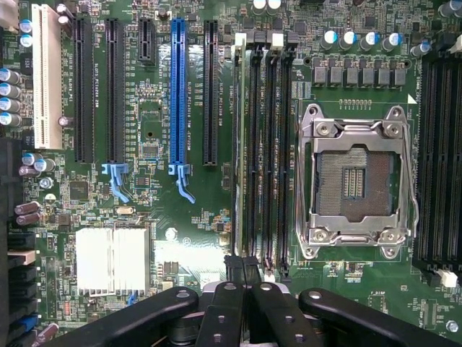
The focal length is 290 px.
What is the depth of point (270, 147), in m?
0.187
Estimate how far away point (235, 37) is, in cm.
16.7
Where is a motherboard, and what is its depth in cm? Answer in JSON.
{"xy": [182, 136], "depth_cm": 18.3}
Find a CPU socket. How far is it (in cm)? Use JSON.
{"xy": [358, 173], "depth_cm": 18.8}
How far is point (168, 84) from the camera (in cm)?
18.6
